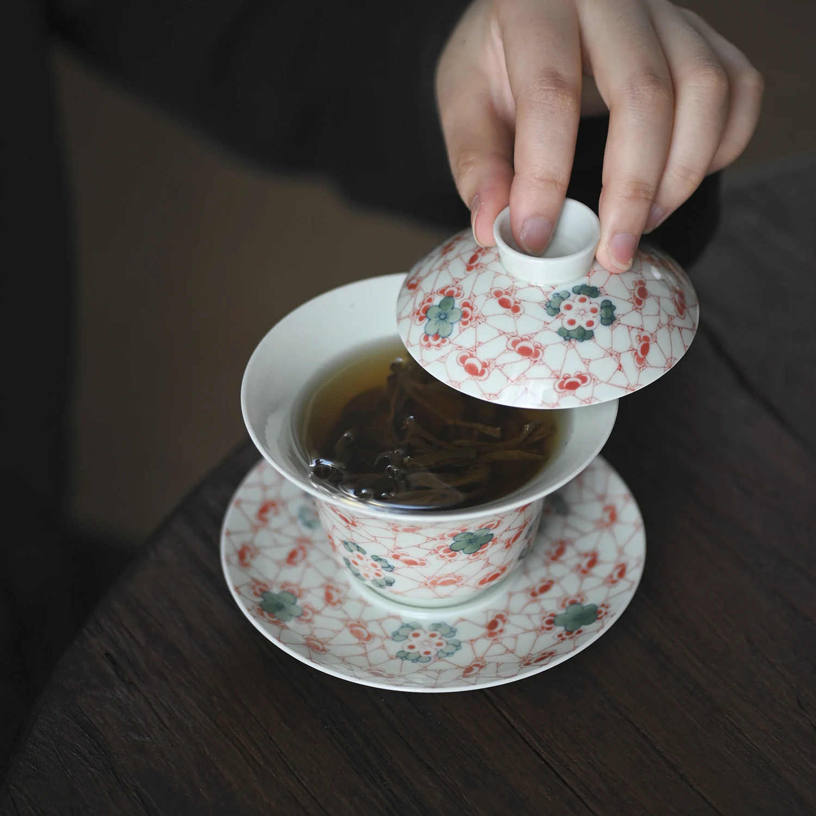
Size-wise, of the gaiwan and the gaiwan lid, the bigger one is the gaiwan.
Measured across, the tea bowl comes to 0.091 meters.
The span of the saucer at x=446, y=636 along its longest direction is 0.114 meters.
